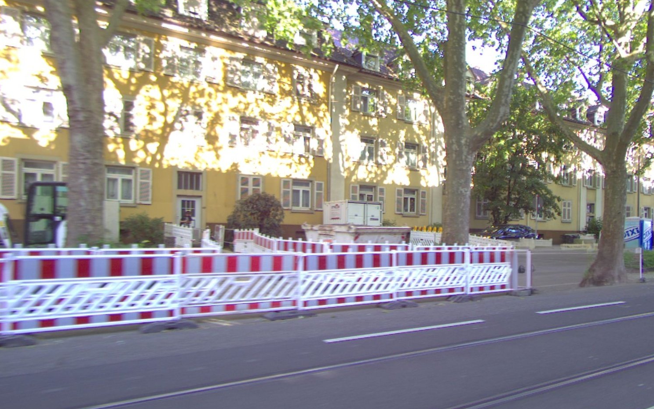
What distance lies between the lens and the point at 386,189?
27.6 m

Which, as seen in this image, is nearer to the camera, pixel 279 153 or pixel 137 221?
pixel 137 221

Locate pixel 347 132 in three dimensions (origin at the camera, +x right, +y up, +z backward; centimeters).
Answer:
(121, 412, -2614)

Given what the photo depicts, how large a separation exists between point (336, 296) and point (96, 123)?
598 centimetres

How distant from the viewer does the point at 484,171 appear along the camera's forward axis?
3194cm

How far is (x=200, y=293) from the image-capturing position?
26.4 feet

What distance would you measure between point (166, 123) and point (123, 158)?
2.50 m

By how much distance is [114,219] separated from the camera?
1874 cm

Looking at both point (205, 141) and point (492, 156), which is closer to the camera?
point (205, 141)

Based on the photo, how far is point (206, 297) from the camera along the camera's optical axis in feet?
22.2

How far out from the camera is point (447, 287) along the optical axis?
9.36 m

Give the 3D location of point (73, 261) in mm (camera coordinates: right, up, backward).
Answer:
(-3407, -738, -5848)

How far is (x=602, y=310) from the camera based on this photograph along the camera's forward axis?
7.88 meters

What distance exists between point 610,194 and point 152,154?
68.2ft

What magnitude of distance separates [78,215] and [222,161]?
13293mm

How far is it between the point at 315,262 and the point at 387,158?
67.9ft

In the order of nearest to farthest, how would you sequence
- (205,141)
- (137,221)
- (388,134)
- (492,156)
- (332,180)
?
(137,221), (205,141), (332,180), (388,134), (492,156)

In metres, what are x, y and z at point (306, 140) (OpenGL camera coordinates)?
(-1.14, 3.49, -24.92)

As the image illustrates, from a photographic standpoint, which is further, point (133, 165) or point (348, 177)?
point (348, 177)

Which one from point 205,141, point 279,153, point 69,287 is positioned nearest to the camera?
point 69,287

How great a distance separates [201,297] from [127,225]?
12.3 metres

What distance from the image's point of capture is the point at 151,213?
2019 cm

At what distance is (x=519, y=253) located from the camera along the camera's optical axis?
1059 centimetres
